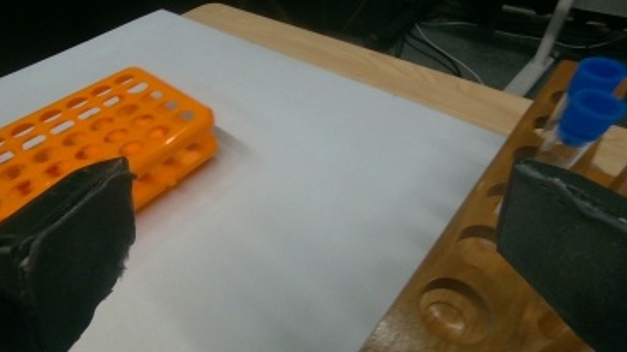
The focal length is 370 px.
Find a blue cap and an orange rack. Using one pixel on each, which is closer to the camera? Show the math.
Blue cap: pixel (596, 109), depth ~ 13.9 cm
Orange rack: pixel (127, 117), depth ~ 28.8 cm
Depths: 13.9 < 28.8
Answer: blue cap
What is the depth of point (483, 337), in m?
0.119
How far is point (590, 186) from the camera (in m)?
0.069
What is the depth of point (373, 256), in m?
0.237
